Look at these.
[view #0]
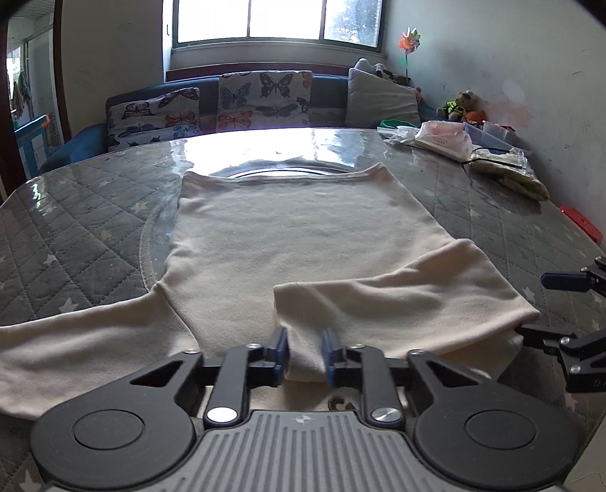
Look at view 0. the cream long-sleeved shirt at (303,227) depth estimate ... 282 mm
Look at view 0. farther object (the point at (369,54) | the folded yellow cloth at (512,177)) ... the point at (369,54)
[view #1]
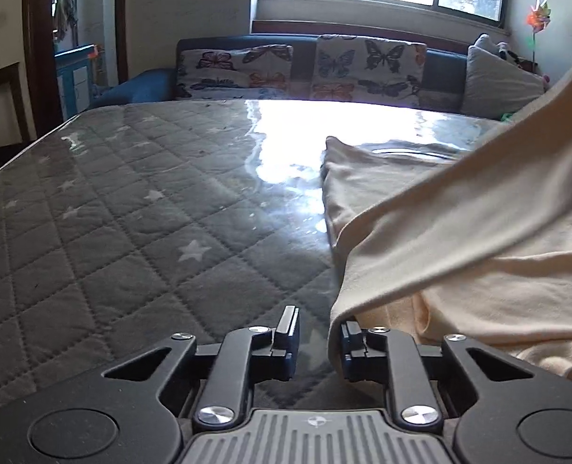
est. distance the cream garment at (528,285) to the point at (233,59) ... 1774 mm
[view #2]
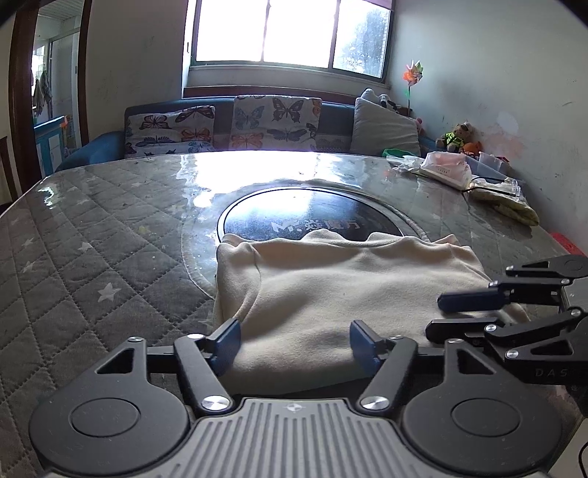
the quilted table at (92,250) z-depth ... 247 mm
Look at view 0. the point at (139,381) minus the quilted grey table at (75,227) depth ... -193 mm
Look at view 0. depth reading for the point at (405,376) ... 88 mm
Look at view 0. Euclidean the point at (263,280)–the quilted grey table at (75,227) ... 265 mm
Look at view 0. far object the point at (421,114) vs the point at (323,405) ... the point at (421,114)
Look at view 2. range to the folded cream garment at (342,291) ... 209 mm
